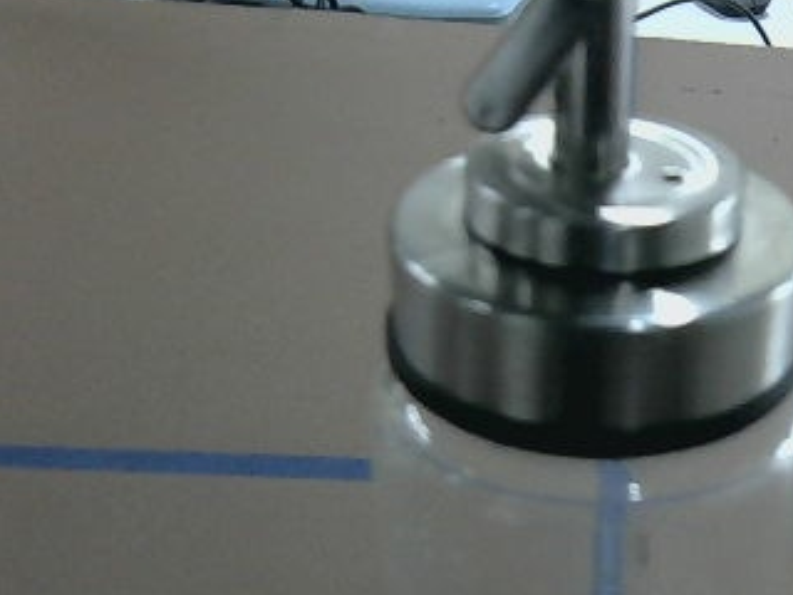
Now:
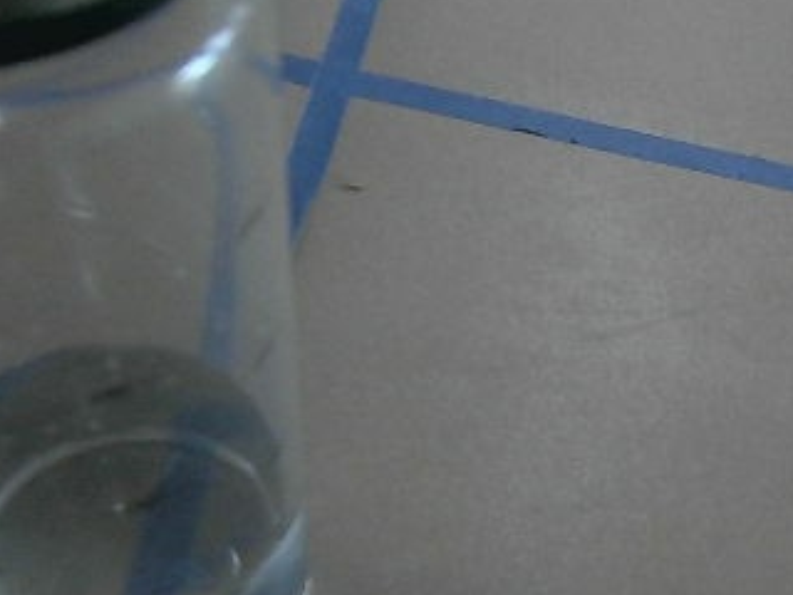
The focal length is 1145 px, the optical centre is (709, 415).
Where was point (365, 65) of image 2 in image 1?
hidden
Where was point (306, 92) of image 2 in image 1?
hidden
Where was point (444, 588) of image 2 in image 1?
out of view
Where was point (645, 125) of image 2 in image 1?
out of view
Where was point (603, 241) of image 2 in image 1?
out of view
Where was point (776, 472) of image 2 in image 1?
out of view
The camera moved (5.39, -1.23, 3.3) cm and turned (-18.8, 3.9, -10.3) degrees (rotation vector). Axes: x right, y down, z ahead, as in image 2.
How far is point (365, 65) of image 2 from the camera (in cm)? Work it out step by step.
Match in image 1: hidden, so can't triangulate
Depth by eye ≈ 31.3 cm
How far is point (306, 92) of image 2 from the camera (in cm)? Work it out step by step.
Match in image 1: hidden, so can't triangulate
Depth by eye ≈ 30.2 cm
